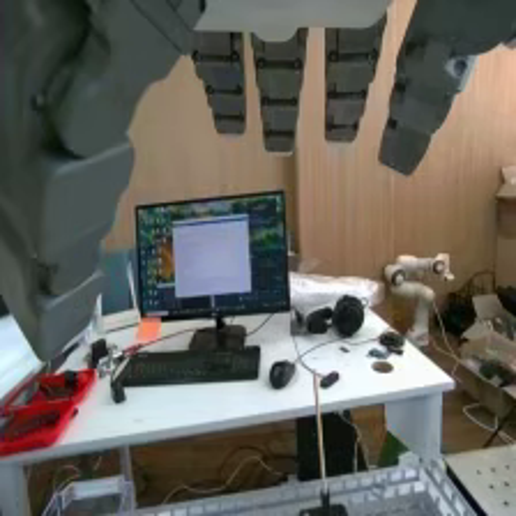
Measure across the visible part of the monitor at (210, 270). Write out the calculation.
Real size: about 52.5 cm
Edges: (139, 274), (287, 266)
Size in pixels = sqrt((287 - 139)^2 + (274 - 266)^2) = 148 px
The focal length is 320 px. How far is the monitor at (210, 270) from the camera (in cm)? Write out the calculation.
Depth = focal length * real size / size in pixels = 320 * 52.5 / 148 = 113.5 cm
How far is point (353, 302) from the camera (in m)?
1.101
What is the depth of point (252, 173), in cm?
283.8
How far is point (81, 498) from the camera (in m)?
0.443
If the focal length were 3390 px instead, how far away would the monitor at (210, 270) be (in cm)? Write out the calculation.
Depth = focal length * real size / size in pixels = 3390 * 52.5 / 148 = 1202.5 cm
